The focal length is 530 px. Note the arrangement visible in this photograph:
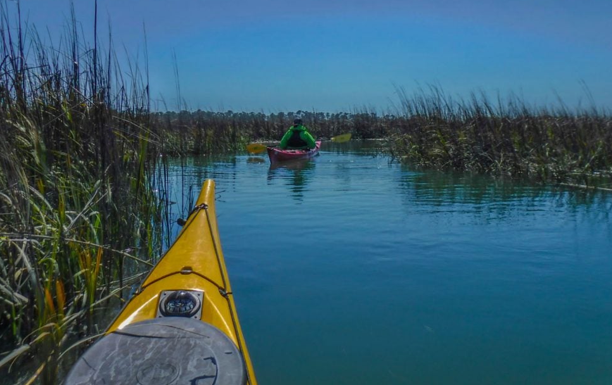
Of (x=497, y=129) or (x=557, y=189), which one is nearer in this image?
(x=557, y=189)

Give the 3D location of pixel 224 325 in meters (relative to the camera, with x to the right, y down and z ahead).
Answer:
(-0.35, 0.58, 2.30)

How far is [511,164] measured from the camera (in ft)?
34.4

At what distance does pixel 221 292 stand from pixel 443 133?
35.4ft

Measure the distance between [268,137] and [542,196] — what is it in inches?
688

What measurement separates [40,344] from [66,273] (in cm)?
43

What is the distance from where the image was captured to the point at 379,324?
3.65m

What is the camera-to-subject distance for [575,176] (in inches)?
368

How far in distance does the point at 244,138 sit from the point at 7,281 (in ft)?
64.6

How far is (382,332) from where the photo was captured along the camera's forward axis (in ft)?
11.6

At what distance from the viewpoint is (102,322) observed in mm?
3308

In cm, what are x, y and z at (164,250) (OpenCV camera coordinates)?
(-132, 54, 496)

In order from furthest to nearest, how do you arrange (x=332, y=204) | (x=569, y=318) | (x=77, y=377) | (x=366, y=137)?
(x=366, y=137)
(x=332, y=204)
(x=569, y=318)
(x=77, y=377)

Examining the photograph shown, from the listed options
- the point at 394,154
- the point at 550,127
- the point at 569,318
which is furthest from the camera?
the point at 394,154

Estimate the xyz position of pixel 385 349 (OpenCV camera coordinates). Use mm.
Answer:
(497, 980, 3281)

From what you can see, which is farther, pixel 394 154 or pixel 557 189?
pixel 394 154

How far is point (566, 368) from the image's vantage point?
9.78ft

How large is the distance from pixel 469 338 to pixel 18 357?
264 cm

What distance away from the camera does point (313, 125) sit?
1074 inches

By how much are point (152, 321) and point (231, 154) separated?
1778cm

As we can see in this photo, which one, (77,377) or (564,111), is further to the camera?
(564,111)

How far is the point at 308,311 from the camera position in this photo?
390 centimetres

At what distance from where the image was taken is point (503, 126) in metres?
11.2
